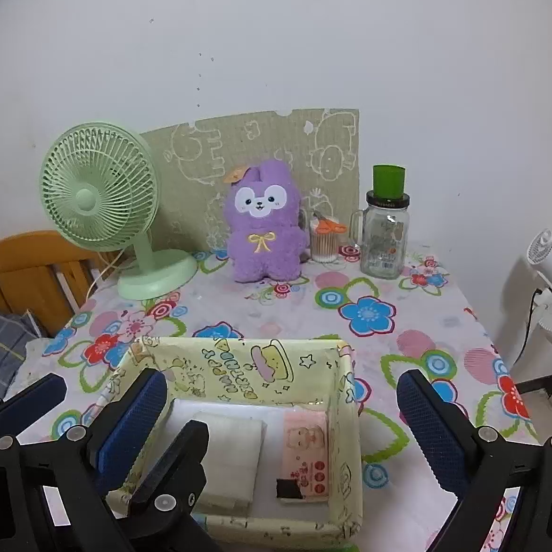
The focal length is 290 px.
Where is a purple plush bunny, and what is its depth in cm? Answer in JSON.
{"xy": [262, 227], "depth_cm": 46.8}
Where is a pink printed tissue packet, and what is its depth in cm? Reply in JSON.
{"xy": [305, 458], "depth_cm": 22.1}
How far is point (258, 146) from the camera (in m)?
0.505
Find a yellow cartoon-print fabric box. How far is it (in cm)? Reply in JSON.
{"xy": [235, 353], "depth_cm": 24.3}
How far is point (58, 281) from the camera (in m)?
0.707
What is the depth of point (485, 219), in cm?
53.3
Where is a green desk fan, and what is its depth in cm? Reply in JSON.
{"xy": [104, 213], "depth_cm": 35.8}
